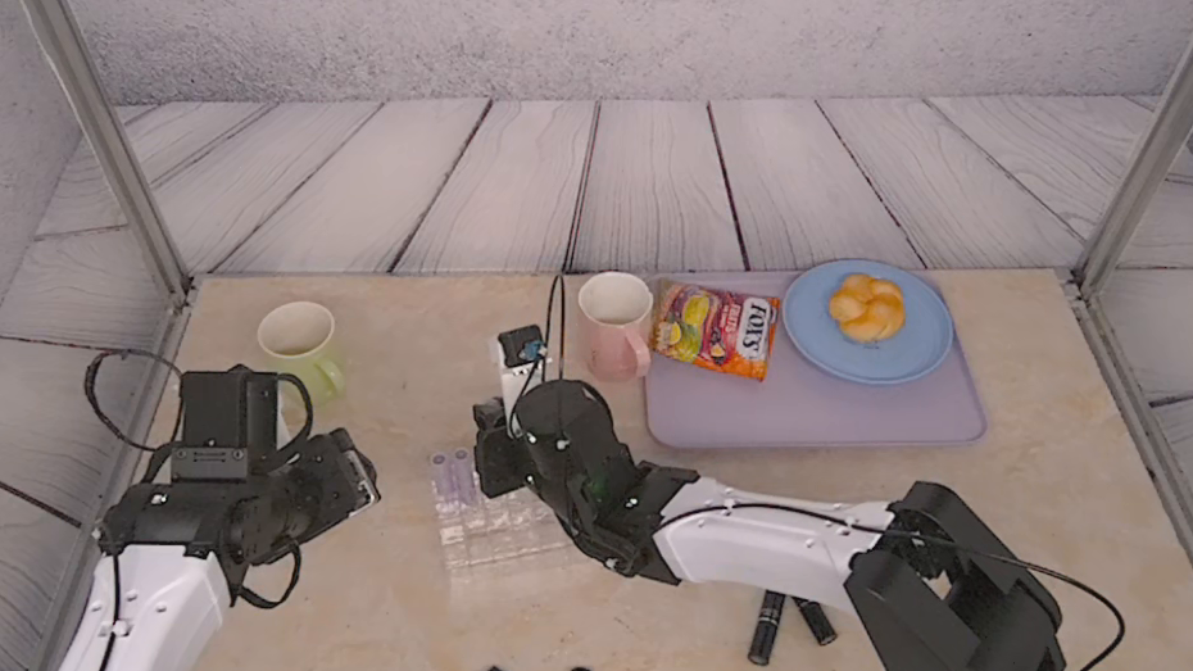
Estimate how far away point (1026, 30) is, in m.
1.018
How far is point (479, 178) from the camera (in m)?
1.157
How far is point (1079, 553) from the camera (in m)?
0.987
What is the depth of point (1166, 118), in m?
1.074
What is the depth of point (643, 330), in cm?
105.6
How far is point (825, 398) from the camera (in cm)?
110.5
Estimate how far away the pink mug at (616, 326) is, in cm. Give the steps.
Edges: (616, 271), (616, 382)
True size ~ 12.5 cm
Size in pixels = 382 - 271 = 111 px
Focal length ~ 970 px
Distance = focal length * true size / size in pixels = 970 * 12.5 / 111 = 109.2 cm
